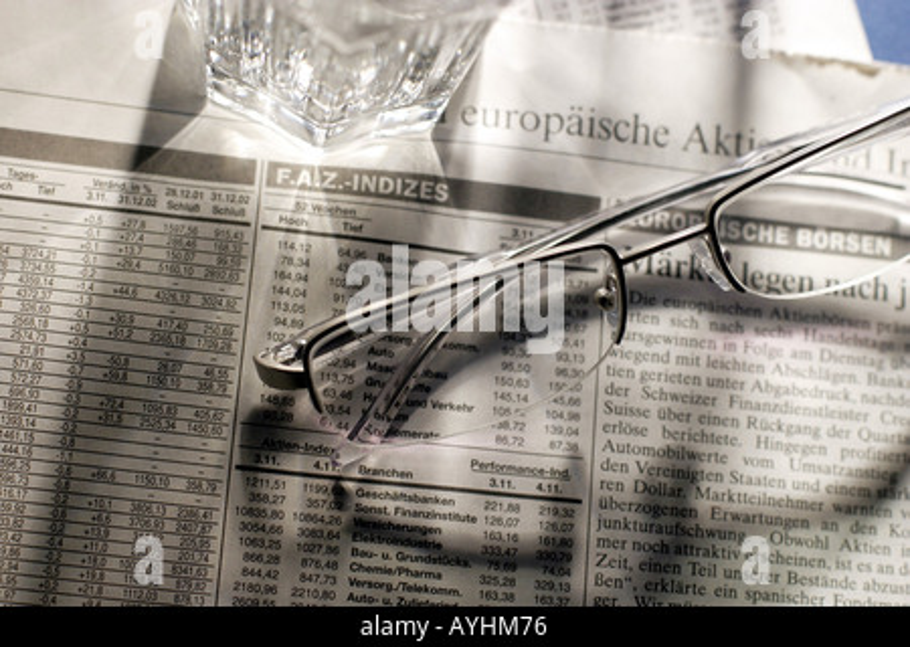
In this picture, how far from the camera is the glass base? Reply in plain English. I'd say 29.0cm.
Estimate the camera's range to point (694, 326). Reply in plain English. Point (694, 326) sits about 30.1cm away.
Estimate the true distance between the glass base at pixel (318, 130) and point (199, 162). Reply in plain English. That's roughly 2.7cm.
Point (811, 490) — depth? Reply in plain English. Around 29.9cm.
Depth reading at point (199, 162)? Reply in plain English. Close to 29.4cm.
